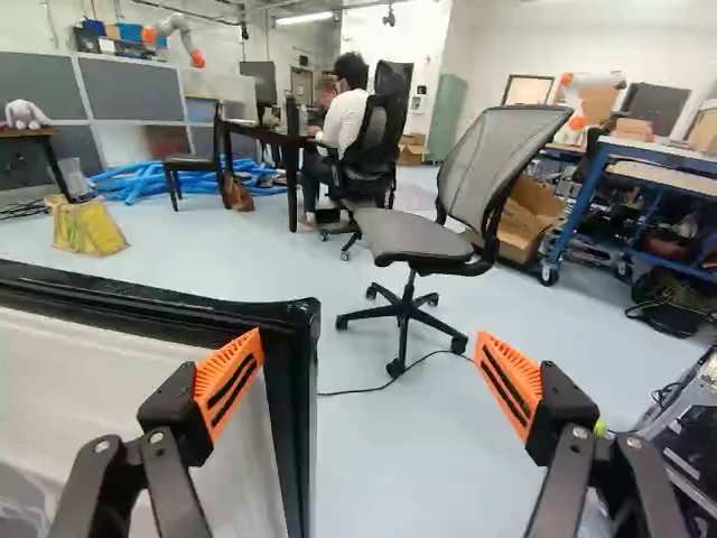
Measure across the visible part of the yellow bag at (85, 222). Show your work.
Physical size ≈ 36.2 cm
Edges: (83, 254), (88, 199)
Apparent size = sqrt((88 - 83)^2 + (254 - 199)^2) = 55 px
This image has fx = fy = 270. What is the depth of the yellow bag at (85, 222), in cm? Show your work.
Depth = focal length * physical size / apparent size = 270 * 36.2 / 55 = 177.7 cm
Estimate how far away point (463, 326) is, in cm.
149.7
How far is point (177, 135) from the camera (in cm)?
307.6
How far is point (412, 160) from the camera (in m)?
6.419
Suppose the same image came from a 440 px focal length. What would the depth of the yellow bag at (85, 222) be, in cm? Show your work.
Depth = focal length * physical size / apparent size = 440 * 36.2 / 55 = 289.6 cm
